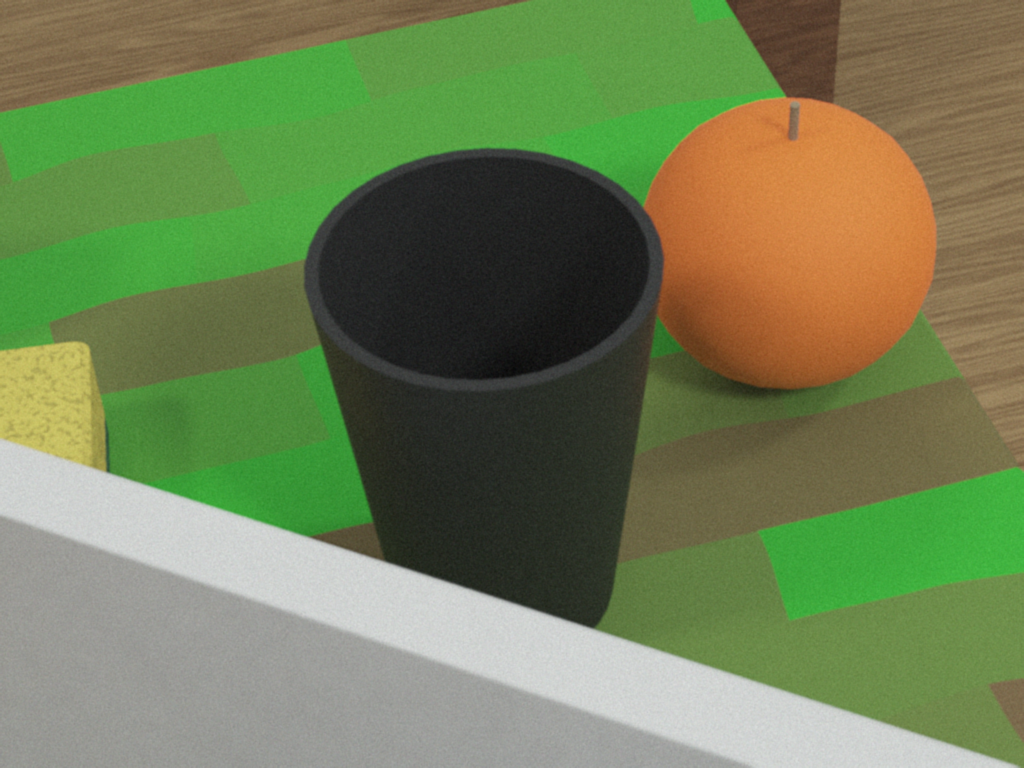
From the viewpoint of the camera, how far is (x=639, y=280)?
48.5 cm

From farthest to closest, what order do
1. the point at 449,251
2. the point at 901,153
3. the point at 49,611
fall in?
1. the point at 901,153
2. the point at 449,251
3. the point at 49,611

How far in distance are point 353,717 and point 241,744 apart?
28 millimetres

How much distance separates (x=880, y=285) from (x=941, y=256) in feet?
3.785

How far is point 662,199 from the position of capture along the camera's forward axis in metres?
0.561

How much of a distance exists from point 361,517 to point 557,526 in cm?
8.7

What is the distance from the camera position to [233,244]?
63.5 cm

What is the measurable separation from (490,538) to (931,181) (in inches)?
51.27

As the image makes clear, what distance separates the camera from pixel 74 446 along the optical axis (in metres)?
0.538

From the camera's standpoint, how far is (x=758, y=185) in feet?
1.783

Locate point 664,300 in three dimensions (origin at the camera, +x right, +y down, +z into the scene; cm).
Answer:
(3.7, -2.0, 56.3)

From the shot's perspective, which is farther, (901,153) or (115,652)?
(901,153)

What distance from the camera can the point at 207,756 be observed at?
1.183 feet

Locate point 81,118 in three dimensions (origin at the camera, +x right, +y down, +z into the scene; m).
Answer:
(-0.127, -0.078, 0.677)

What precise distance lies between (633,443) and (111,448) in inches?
6.07

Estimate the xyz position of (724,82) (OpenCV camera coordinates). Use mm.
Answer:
(63, -89, 677)

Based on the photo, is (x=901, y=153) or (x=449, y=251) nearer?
(x=449, y=251)

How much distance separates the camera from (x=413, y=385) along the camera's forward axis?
449 millimetres

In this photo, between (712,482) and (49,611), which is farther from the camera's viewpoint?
(712,482)

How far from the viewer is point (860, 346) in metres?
0.554

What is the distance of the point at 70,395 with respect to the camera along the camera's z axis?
550 mm

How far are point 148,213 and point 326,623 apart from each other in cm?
34.3

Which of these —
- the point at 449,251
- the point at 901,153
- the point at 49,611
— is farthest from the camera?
the point at 901,153
